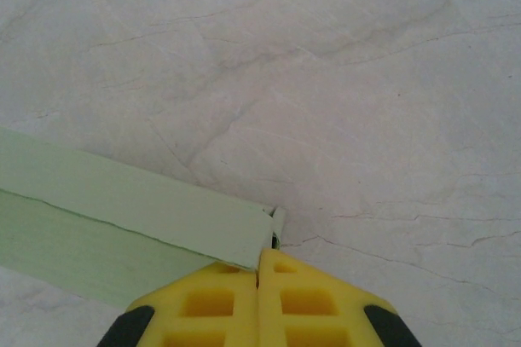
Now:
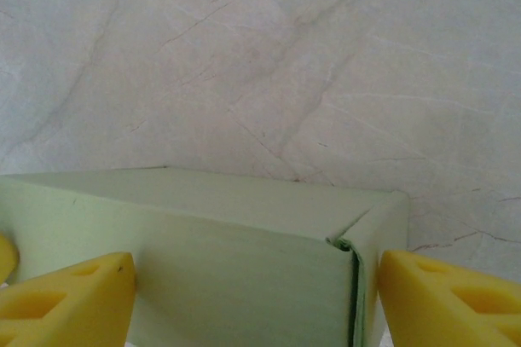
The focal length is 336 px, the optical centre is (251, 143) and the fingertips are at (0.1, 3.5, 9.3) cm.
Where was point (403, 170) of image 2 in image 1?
[278, 189]
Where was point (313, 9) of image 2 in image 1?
[235, 59]
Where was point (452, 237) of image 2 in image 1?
[301, 239]
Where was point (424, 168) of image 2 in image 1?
[291, 190]
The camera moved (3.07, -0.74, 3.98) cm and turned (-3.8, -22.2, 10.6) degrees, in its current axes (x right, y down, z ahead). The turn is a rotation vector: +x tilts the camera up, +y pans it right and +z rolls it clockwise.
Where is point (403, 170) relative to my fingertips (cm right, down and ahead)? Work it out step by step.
Same point in image 1: (278, 189)
Lens distortion: small, but the parallax is too slight for a reliable depth
Depth ≈ 15.3 cm
Right of the camera = (x - centre x) × depth / focal length = (403 - 251) × 15.3 / 336 = 6.9 cm
Down from the camera = (y - centre y) × depth / focal length = (170 - 143) × 15.3 / 336 = 1.2 cm
Offset = (right, down, depth) - fingertips = (6.9, 1.2, 15.3) - (0.1, 3.5, 9.3) = (6.8, -2.3, 6.0) cm
Between the fingers? no
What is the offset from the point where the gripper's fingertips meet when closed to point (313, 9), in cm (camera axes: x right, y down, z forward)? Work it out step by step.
Same point in image 1: (235, 59)
Lens distortion: small
Corrected for the turn = (235, 59) rotated by (3.8, 22.2, -10.6) degrees = (351, 22)
Disparity in x = 351 - 313 = 38 px
Pixels from centre = 351 - 251 = 100 px
Depth = (focal length × move right - pixels from centre × move ahead) / disparity = (336 × 3.07 - 100 × 3.98) / 38 = (1031.52 - 398) / 38 = 633.52 / 38 = 16.7 cm
Right of the camera = (x - centre x) × depth / focal length = (313 - 251) × 16.7 / 336 = 3.1 cm
Down from the camera = (y - centre y) × depth / focal length = (9 - 143) × 16.7 / 336 = -6.7 cm
Offset = (right, down, depth) - fingertips = (3.1, -6.7, 16.7) - (0.1, 3.5, 9.3) = (3.0, -10.2, 7.4) cm
Between the fingers? no
